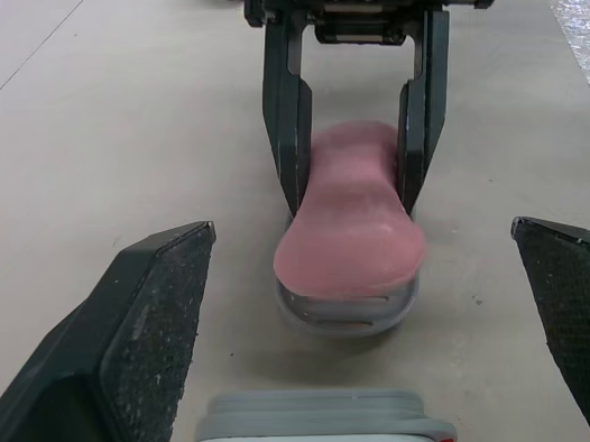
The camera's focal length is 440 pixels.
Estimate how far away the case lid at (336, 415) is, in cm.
11.7
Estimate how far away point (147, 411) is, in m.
0.066
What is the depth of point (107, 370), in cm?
5.7
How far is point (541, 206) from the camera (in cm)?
19.4
